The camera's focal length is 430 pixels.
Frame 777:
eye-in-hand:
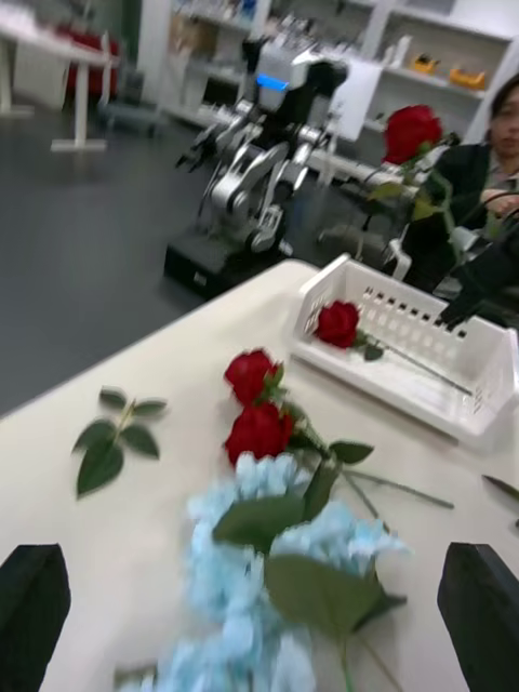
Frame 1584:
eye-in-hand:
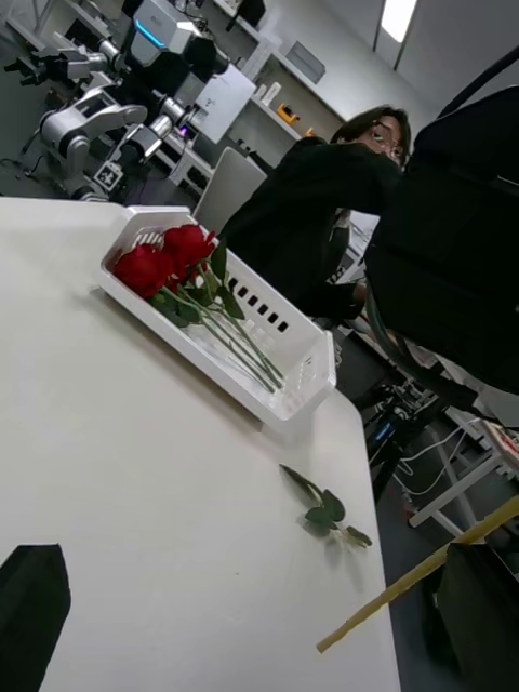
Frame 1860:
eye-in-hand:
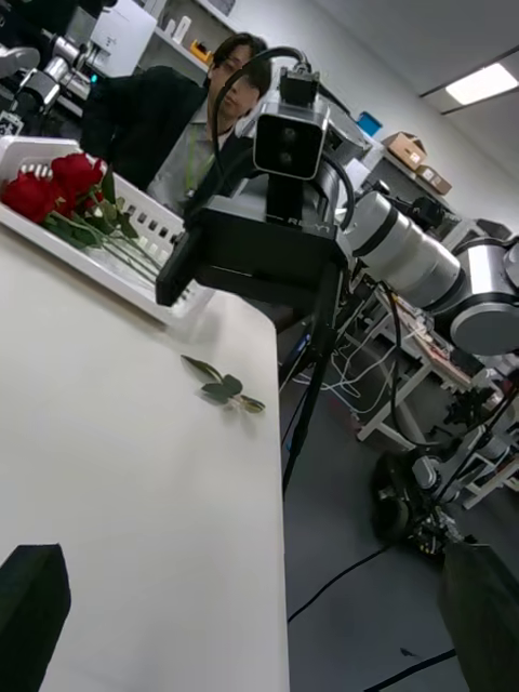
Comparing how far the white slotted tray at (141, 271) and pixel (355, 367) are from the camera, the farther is pixel (355, 367).
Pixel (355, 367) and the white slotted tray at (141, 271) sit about 3.34 meters from each other.
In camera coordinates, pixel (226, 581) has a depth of 0.38 meters.
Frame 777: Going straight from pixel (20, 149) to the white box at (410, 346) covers 4.01 meters.
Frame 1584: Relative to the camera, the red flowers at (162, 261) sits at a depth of 0.60 meters.
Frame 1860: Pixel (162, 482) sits 0.43 meters from the camera.
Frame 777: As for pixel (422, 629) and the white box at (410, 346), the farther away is the white box at (410, 346).
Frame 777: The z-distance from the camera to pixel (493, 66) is 4.50 meters.
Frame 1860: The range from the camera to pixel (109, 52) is 2.48 meters.
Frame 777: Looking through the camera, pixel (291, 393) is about 0.66 meters away.
